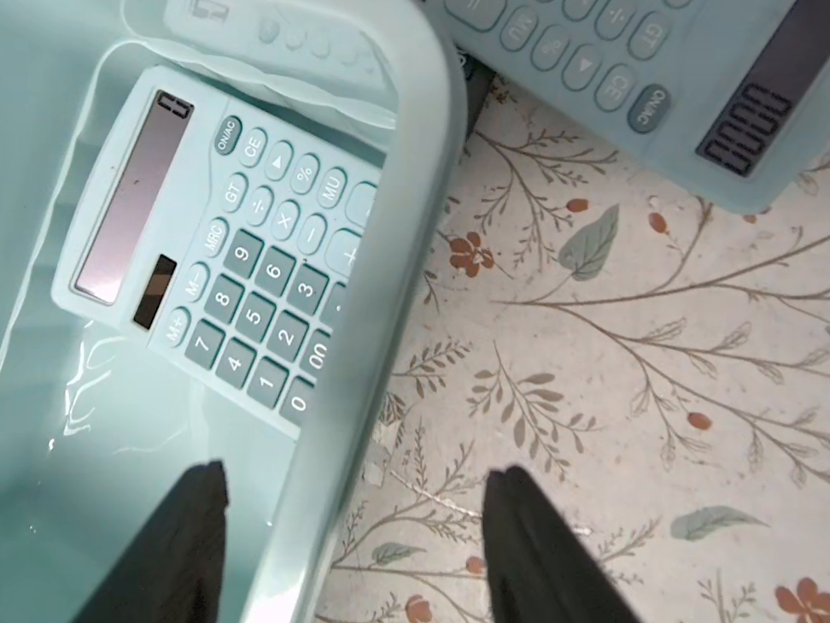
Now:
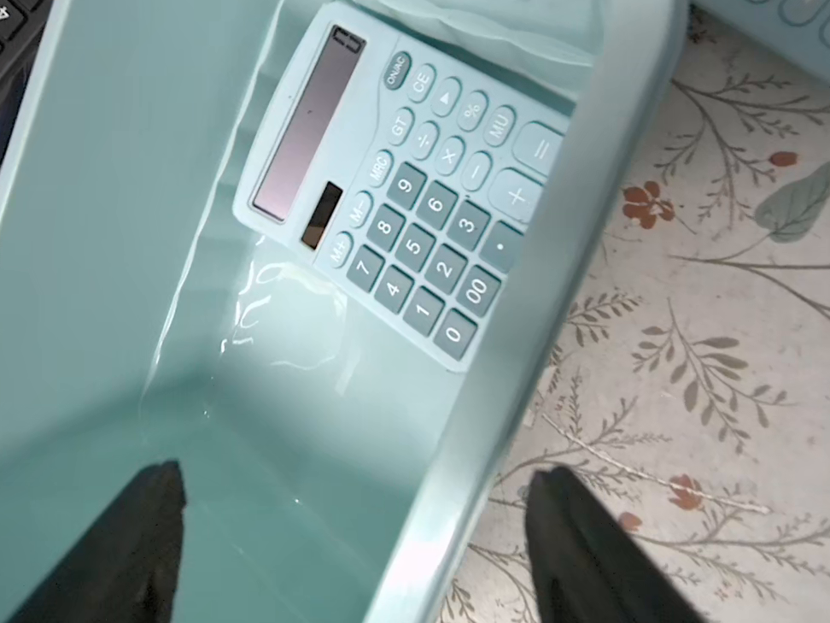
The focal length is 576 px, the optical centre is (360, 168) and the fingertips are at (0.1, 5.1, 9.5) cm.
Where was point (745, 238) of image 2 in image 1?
[552, 279]
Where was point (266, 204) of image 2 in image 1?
[90, 285]
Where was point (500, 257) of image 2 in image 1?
[338, 319]
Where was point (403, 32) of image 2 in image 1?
[232, 95]
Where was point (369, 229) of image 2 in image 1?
[206, 302]
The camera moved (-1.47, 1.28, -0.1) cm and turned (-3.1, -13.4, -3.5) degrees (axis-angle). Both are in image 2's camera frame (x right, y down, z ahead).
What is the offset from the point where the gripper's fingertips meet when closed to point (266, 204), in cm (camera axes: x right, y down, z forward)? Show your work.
Match in image 1: (90, 285)
Lens distortion: small, but non-square pixels can throw off triangulation
Depth by eye ≈ 30.4 cm
Right of the camera = (x − centre x) × depth / focal length = (266 − 360) × 30.4 / 576 = -5.0 cm
Down from the camera = (y − centre y) × depth / focal length = (204 − 168) × 30.4 / 576 = 1.9 cm
Offset = (right, down, depth) − fingertips = (-5.0, 1.9, 30.4) − (0.1, 5.1, 9.5) = (-5.1, -3.2, 20.9) cm
Would closing now pinch that exact spot? no
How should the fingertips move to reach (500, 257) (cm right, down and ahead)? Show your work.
Match in image 1: (338, 319)
Lens distortion: small, but non-square pixels can throw off triangulation
Depth by eye ≈ 25.4 cm
Right of the camera ≈ 6.2 cm
Down from the camera ≈ 3.7 cm
Offset = (right, down, depth) − fingertips = (6.2, 3.7, 25.4) − (0.1, 5.1, 9.5) = (6.1, -1.4, 15.9) cm
Would closing now pinch that exact spot? no
